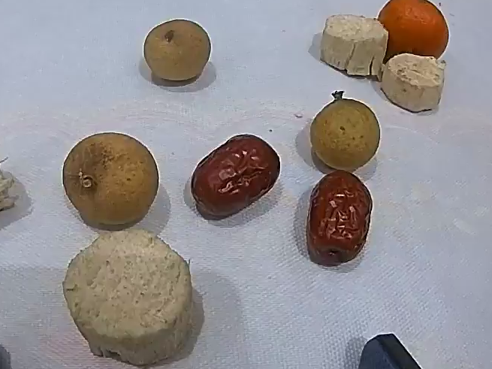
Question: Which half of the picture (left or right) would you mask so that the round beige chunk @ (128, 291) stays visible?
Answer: right

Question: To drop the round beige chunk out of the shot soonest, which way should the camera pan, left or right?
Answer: right

